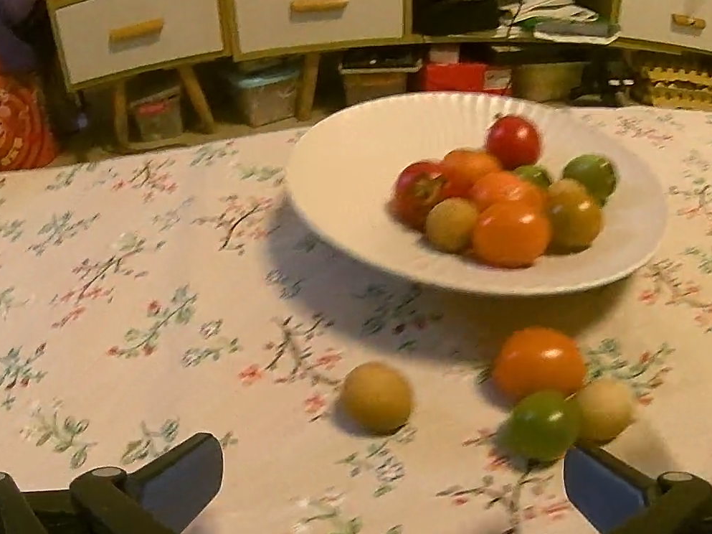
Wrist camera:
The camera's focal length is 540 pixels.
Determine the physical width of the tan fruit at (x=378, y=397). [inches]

roughly 1.2 in

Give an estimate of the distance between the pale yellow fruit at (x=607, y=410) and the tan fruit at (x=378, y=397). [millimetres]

roughly 90 mm

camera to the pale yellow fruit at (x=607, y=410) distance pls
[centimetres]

roughly 19.6 cm

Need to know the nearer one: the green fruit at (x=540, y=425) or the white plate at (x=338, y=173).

the green fruit

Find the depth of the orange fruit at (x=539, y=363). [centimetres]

roughly 20.7 cm

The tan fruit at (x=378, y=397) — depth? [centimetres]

roughly 20.2 cm

